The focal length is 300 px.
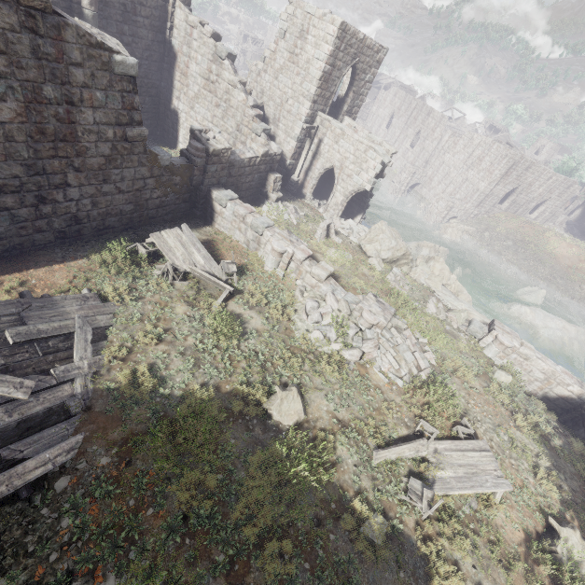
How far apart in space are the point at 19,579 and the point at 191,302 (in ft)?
23.1

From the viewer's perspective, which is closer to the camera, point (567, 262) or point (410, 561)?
point (410, 561)

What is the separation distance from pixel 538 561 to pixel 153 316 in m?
11.9

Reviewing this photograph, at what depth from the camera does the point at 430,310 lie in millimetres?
14806

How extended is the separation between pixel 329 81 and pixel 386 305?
15.5 meters

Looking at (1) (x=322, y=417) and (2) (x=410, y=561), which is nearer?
(2) (x=410, y=561)

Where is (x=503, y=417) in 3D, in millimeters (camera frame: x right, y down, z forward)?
(7657, 4545, 10868)

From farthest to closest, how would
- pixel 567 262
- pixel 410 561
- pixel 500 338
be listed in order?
pixel 567 262 → pixel 500 338 → pixel 410 561

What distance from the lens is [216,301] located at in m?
10.4

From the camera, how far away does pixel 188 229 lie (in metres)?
11.7

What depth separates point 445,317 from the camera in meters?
14.8

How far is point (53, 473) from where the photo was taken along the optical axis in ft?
18.6

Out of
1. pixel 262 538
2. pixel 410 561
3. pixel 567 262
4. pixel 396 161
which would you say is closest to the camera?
pixel 262 538

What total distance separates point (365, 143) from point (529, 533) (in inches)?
748

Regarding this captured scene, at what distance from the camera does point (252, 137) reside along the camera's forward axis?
1716 cm

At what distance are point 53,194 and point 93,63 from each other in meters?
3.88

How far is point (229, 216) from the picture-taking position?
45.2 ft

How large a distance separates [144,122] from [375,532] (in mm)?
24058

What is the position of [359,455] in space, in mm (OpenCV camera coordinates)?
(1781, 4333, 7897)

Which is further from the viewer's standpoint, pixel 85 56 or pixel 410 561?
pixel 85 56

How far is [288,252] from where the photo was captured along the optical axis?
12.4 m

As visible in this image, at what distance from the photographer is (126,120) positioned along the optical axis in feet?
31.2

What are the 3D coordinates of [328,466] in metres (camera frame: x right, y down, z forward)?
(0.91, 4.39, 7.47)
